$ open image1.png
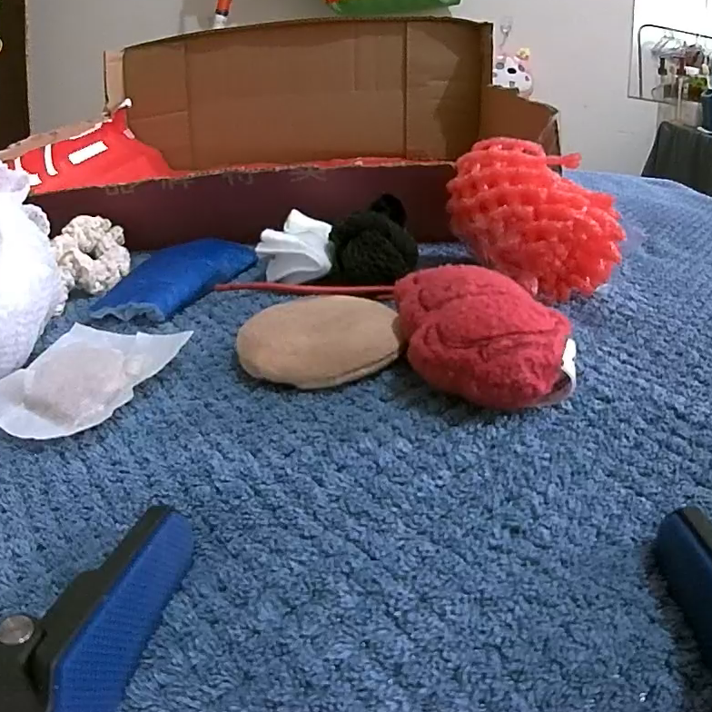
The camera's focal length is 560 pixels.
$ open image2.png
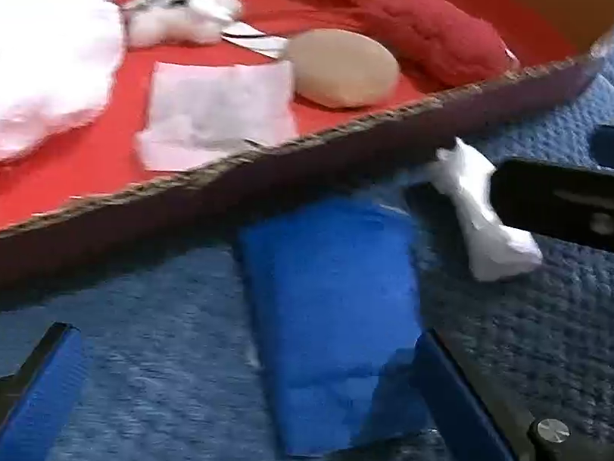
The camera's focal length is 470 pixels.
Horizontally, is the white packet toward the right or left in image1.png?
left
